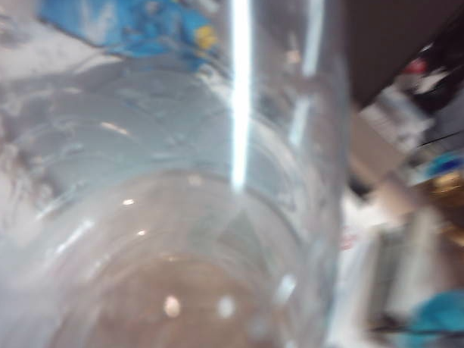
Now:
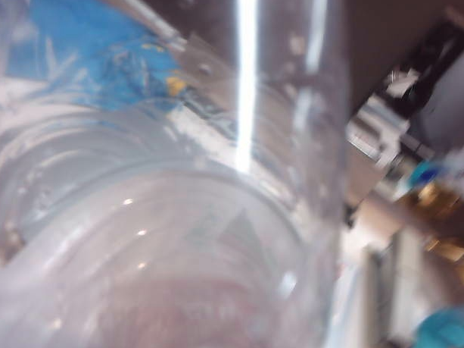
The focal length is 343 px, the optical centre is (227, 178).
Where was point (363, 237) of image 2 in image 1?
[376, 216]
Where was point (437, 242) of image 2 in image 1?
[449, 228]
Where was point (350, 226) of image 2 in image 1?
[363, 202]
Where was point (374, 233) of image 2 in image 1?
[387, 214]
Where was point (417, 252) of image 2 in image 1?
[428, 237]
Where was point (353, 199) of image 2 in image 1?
[371, 178]
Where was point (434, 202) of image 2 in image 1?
[452, 192]
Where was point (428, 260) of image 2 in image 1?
[437, 244]
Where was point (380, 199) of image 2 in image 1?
[397, 182]
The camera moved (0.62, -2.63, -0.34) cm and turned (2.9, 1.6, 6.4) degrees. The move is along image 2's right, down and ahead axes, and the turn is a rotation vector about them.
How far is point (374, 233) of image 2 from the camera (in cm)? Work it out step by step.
Same point in image 1: (387, 214)
Lens distortion: small
Corrected for the turn = (387, 214) rotated by (-2.9, -1.6, -6.4) degrees = (380, 214)
Disparity in y = 214 - 233 = -19 px
Pixels from centre = 214 - 178 = 36 px
Depth = (focal length × move down - pixels from centre × move ahead) / disparity = (343 × (-2.63) - 36 × (-0.34)) / (-19) = (-902.09 - (-12.24)) / (-19) = -889.85 / (-19) = 46.8 cm
